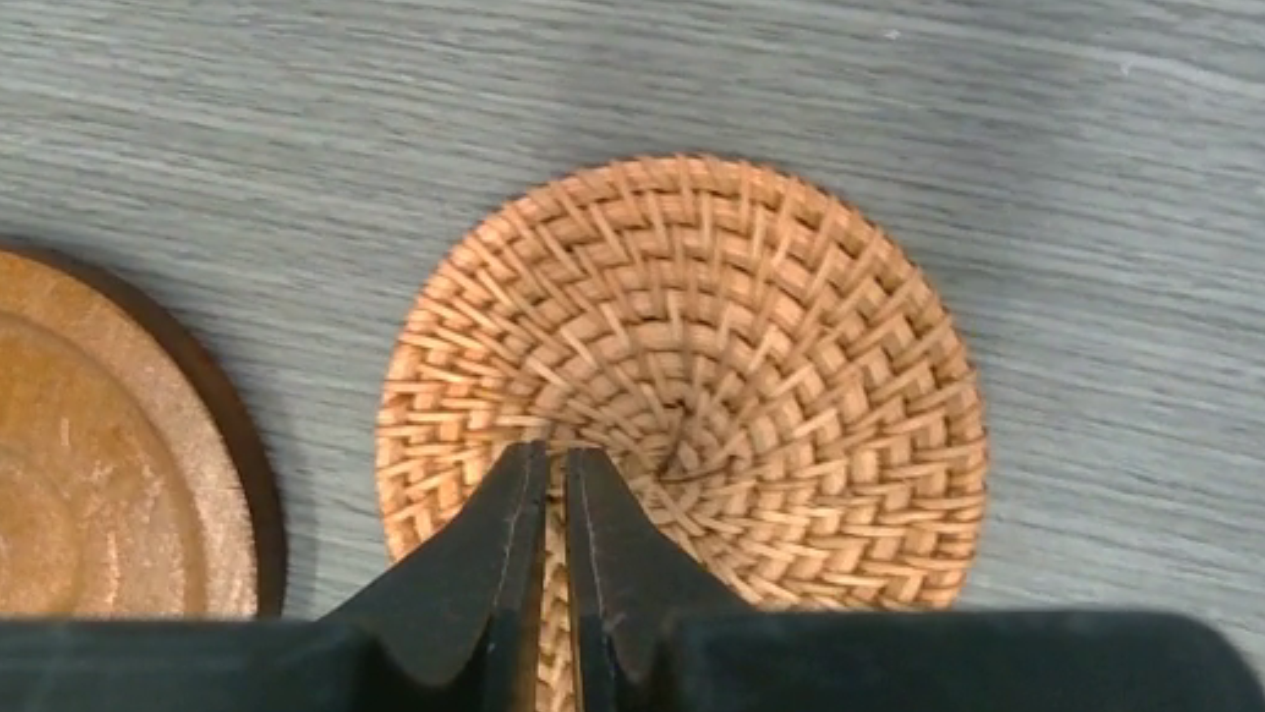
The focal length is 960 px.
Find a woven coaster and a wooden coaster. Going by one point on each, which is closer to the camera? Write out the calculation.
Woven coaster: at (703, 319), depth ≈ 14.6 cm
Wooden coaster: at (23, 446), depth ≈ 16.6 cm
Depths: 14.6 < 16.6
Closer: woven coaster
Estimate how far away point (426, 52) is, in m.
0.16
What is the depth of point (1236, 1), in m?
0.14
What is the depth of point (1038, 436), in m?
0.15
